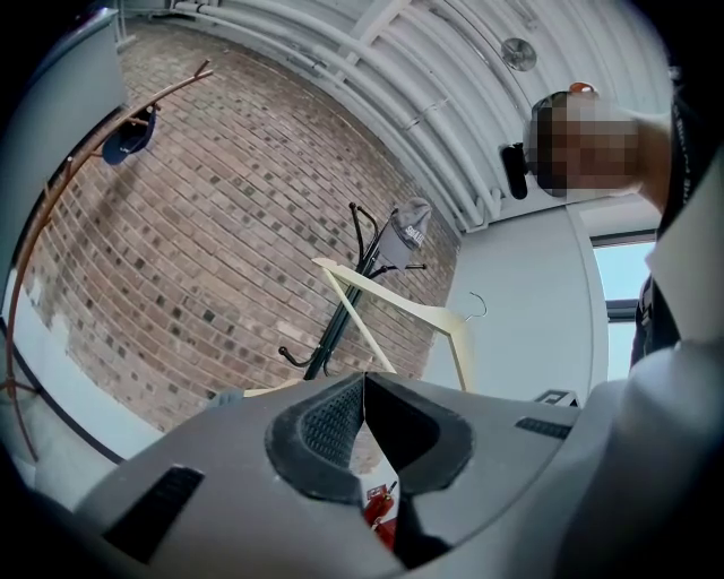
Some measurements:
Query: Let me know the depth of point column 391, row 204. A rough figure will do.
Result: 1083 mm.
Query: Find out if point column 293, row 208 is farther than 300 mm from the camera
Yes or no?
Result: Yes.
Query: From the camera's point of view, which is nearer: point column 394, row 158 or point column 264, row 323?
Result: Point column 264, row 323.
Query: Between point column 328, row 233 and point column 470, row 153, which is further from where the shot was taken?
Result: Point column 470, row 153.
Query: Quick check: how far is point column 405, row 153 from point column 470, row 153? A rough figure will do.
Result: 605 mm.
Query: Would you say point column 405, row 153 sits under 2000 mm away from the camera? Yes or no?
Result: Yes.
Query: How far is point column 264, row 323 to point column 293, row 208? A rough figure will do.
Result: 541 mm.
